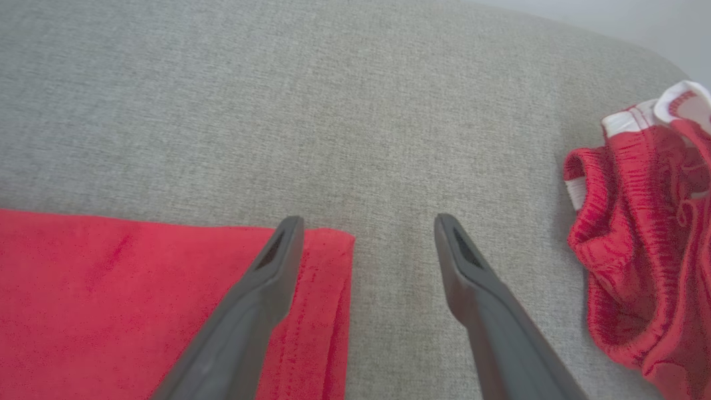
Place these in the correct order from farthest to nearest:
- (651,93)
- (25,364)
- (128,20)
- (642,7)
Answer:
(642,7) > (651,93) > (128,20) > (25,364)

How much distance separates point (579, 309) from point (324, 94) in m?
0.171

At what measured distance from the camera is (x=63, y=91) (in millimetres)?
158

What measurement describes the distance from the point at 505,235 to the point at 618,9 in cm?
37.8

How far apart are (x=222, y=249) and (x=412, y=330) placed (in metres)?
0.086

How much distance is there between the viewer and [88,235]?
130 millimetres

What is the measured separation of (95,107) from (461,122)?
0.181 m

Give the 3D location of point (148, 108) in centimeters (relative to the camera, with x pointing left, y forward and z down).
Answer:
(9.6, 16.1, -4.3)

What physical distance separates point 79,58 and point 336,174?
0.137 m

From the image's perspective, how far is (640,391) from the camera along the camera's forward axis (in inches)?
5.61

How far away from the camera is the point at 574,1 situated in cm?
35.4

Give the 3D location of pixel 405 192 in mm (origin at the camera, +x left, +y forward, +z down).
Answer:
(-25, 162, -4)

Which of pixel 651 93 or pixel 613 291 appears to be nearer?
pixel 613 291

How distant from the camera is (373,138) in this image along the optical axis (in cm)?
17.2

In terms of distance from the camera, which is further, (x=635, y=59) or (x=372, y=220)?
(x=635, y=59)

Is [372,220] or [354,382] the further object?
[372,220]

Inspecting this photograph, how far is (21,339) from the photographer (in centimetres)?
11.8

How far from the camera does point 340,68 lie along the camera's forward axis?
0.187 m

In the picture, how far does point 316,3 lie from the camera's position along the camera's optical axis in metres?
0.209

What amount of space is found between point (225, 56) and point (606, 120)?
201 millimetres

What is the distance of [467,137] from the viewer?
0.593 ft

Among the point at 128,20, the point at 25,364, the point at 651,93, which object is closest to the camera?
the point at 25,364

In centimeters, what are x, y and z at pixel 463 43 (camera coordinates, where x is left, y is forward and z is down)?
(-7.0, 21.3, -10.2)
